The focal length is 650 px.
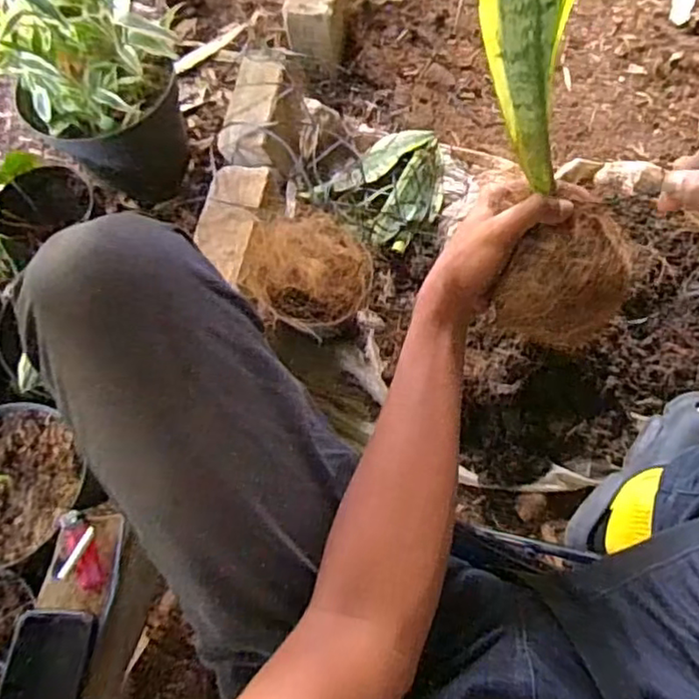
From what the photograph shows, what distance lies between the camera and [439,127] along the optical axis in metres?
1.064

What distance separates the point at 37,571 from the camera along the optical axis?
0.738 m

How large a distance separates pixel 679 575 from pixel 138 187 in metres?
0.938

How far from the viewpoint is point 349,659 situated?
0.370 metres

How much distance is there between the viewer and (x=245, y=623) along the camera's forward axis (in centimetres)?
42.9

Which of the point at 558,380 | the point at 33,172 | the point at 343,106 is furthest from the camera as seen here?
the point at 343,106

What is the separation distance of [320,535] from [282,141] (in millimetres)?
648

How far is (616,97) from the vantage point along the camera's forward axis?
1062 millimetres

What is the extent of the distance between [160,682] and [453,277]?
2.011 feet

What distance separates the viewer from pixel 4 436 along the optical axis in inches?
32.27

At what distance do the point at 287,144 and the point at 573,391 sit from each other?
540 millimetres

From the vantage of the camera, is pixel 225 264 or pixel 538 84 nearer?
pixel 538 84

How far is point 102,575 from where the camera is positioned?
2.312 ft

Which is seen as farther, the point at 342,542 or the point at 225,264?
the point at 225,264

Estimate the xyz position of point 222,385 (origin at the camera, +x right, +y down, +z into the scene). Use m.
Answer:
(-0.080, 0.023, 0.427)

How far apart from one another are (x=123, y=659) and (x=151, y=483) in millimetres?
408

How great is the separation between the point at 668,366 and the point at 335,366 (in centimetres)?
45.1

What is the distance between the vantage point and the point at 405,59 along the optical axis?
1.128 metres

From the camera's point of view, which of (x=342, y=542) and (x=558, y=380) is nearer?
(x=342, y=542)

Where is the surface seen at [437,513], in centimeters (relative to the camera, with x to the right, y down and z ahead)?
(6.1, 11.1, 43.8)

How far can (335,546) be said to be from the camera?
0.434m

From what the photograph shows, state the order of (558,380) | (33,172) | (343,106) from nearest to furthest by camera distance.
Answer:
(558,380), (33,172), (343,106)

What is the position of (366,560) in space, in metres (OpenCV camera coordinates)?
(0.013, 0.135, 0.421)
